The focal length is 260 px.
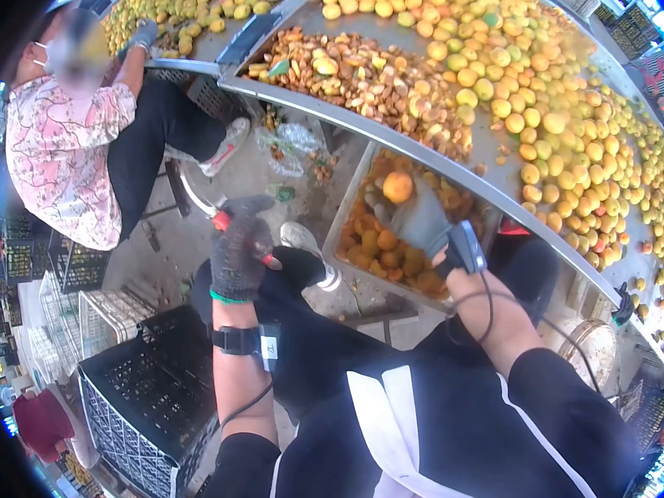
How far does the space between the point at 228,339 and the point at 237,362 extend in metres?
0.037

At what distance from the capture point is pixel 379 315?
82.2 cm

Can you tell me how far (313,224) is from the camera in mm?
854

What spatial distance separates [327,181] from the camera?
2.772ft

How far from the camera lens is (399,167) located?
0.605m

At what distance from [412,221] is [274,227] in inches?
22.39

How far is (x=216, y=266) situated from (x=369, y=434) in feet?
0.805

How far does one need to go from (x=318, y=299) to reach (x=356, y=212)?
0.362 m

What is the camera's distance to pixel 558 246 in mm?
336

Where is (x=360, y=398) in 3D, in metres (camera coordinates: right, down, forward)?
(0.025, 0.148, 0.220)

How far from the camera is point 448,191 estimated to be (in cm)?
57.7

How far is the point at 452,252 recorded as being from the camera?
33.1 centimetres

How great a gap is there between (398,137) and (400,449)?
39.6cm

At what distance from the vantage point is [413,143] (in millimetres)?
360

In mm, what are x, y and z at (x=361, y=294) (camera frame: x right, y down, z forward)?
(97, 150, 834)

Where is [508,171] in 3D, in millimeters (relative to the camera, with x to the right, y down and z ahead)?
(344, -155, 400)

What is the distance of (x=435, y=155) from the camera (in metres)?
0.359
